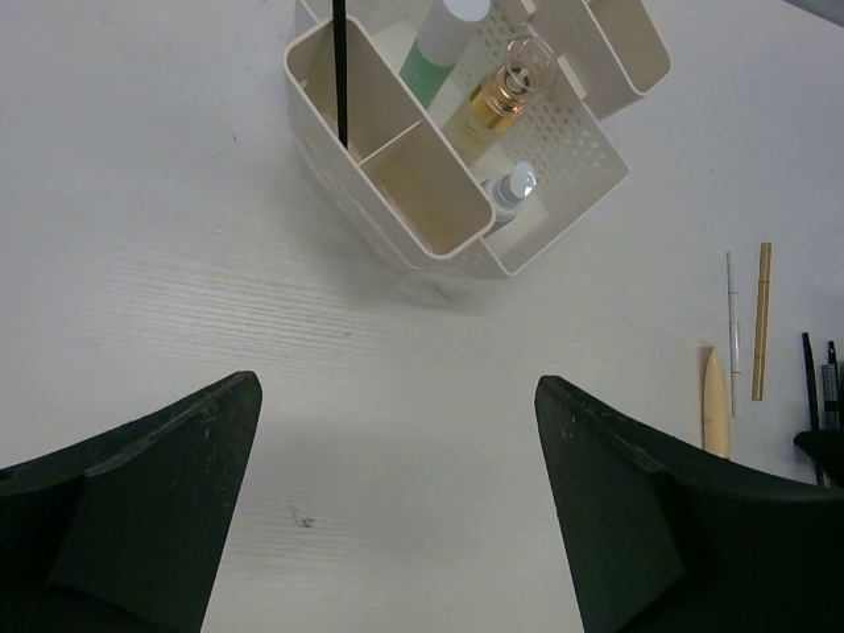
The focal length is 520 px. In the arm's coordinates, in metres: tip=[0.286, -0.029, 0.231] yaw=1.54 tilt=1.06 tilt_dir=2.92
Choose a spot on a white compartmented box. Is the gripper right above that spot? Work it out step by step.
White compartmented box: pixel (420, 207)
Going straight down, the gripper lands at: (309, 394)
Gap right in the picture ≈ 0.055 m
Gap up in the picture ≈ 0.113 m
Picture right, in the arm's axes = (cos(yaw), sin(yaw)) = (cos(1.54), sin(1.54)) = (0.031, 1.000)
Picture up, in the arm's axes = (-sin(yaw), cos(yaw)) = (-1.000, 0.031)
Move = gap right × picture right + gap up × picture up = 0.055 × (0.031, 1.000) + 0.113 × (-1.000, 0.031) = (-0.111, 0.059) m
New position = tip + move = (0.286, -0.029) + (-0.111, 0.059) = (0.175, 0.030) m
Length of the move = √((-0.111)² + 0.059²) = 0.126 m
Lined up (within 0.02 m)? 0.126 ≥ 0.02, so no
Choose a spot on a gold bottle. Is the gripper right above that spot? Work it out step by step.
Gold bottle: pixel (496, 104)
Going straight down, the gripper lands at: (309, 394)
Gap right in the picture ≈ 0.099 m
Gap up in the picture ≈ 0.178 m
Picture right, in the arm's axes = (cos(yaw), sin(yaw)) = (cos(1.54), sin(1.54)) = (0.031, 1.000)
Picture up, in the arm's axes = (-sin(yaw), cos(yaw)) = (-1.000, 0.031)
Move = gap right × picture right + gap up × picture up = 0.099 × (0.031, 1.000) + 0.178 × (-1.000, 0.031) = (-0.175, 0.105) m
New position = tip + move = (0.286, -0.029) + (-0.175, 0.105) = (0.111, 0.076) m
Length of the move = √((-0.175)² + 0.105²) = 0.204 m
Lined up (within 0.02 m)? 0.204 ≥ 0.02, so no
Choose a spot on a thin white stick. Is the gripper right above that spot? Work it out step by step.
Thin white stick: pixel (731, 286)
Going straight down, the gripper lands at: (309, 394)
Gap right in the picture ≈ 0.381 m
Gap up in the picture ≈ 0.102 m
Picture right, in the arm's axes = (cos(yaw), sin(yaw)) = (cos(1.54), sin(1.54)) = (0.031, 1.000)
Picture up, in the arm's axes = (-sin(yaw), cos(yaw)) = (-1.000, 0.031)
Move = gap right × picture right + gap up × picture up = 0.381 × (0.031, 1.000) + 0.102 × (-1.000, 0.031) = (-0.090, 0.384) m
New position = tip + move = (0.286, -0.029) + (-0.090, 0.384) = (0.196, 0.355) m
Length of the move = √((-0.090)² + 0.384²) = 0.394 m
Lined up (within 0.02 m)? 0.394 ≥ 0.02, so no
